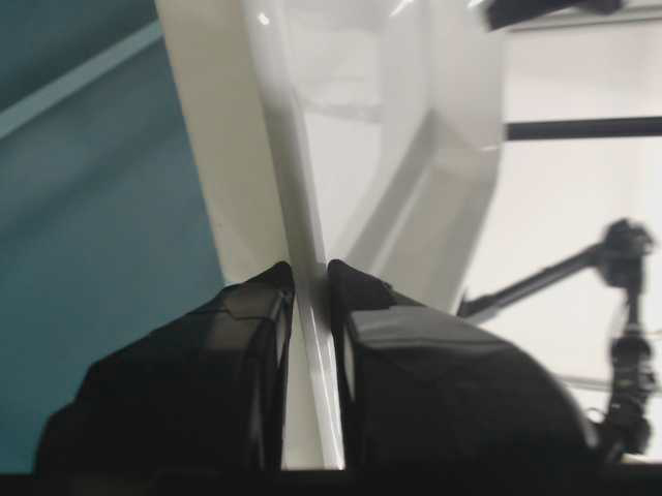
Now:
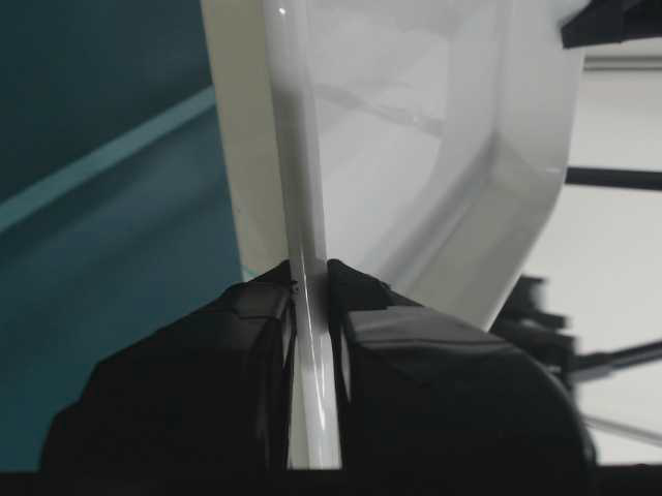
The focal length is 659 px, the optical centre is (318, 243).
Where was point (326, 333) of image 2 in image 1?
moved
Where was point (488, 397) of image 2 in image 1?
on the gripper
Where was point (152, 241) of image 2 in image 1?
[33, 230]
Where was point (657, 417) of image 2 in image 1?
[548, 361]
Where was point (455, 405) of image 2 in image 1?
on the gripper
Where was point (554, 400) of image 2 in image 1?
on the gripper
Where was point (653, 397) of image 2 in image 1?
[542, 342]
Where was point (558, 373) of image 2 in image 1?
hidden
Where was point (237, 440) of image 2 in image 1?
on the gripper
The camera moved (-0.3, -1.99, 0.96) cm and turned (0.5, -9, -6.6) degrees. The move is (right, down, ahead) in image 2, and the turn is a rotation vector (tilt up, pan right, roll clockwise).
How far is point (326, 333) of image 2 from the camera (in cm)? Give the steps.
Match in image 1: it moved, so can't triangulate
Depth by eye ≈ 15.5 cm
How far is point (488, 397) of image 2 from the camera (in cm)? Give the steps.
Match in image 1: it moves with the camera, so can't triangulate
Depth by eye ≈ 7.8 cm
